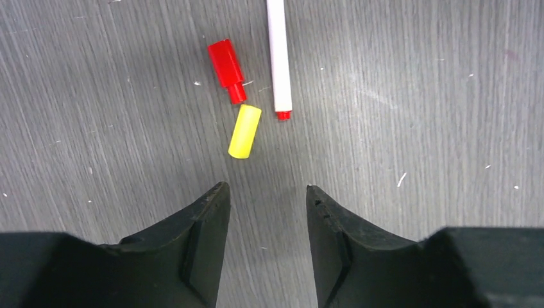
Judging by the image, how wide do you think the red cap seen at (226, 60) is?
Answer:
0.013 m.
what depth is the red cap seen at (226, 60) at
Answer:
0.148 m.
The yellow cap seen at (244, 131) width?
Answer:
0.013 m.
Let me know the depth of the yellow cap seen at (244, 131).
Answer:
0.160 m.
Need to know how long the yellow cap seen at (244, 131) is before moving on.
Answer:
0.032 m.
